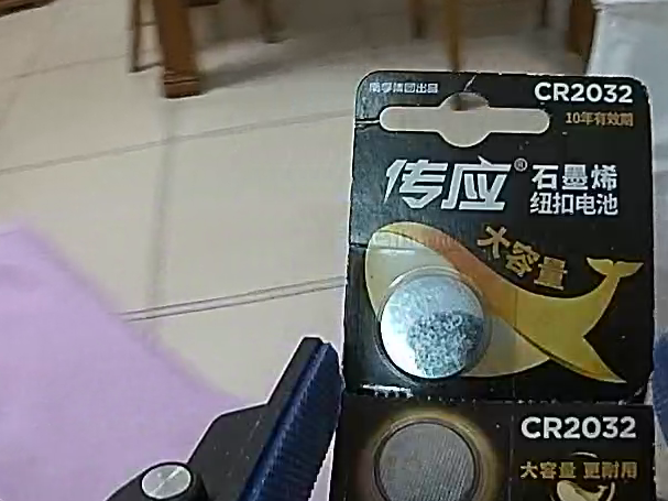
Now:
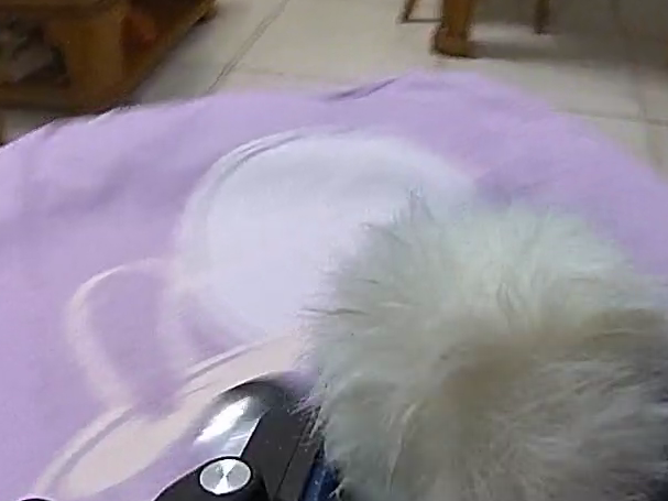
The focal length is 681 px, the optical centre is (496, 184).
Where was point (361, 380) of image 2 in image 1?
out of view
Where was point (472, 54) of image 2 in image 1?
[204, 88]
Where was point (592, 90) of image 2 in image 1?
[334, 88]
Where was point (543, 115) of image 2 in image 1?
[49, 269]
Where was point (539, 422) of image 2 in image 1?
out of view
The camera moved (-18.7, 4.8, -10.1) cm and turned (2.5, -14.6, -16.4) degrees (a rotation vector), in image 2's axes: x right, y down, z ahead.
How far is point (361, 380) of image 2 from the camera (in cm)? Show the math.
In image 1: out of view, so can't triangulate
Depth by eye ≈ 8.4 cm
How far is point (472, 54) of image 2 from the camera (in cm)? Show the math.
In image 1: (204, 88)
Lens distortion: too large to triangulate
Depth by eye ≈ 217.3 cm
